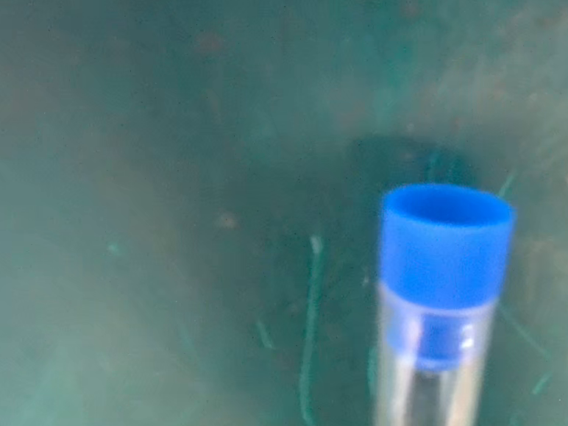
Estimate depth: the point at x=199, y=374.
The point at x=199, y=374 is at a depth of 87 millimetres.
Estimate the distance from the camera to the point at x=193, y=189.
From where the picture was taken, the point at x=193, y=189 is about 75 millimetres away.
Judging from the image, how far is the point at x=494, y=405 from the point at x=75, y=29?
Going straight from the point at x=494, y=405 to the point at x=75, y=29 covers 78 millimetres.
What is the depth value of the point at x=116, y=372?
Measured from the camera, the point at x=116, y=372 is 91 millimetres away.
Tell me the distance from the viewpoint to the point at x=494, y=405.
The range from the camera to the point at x=494, y=405 is 75 millimetres.
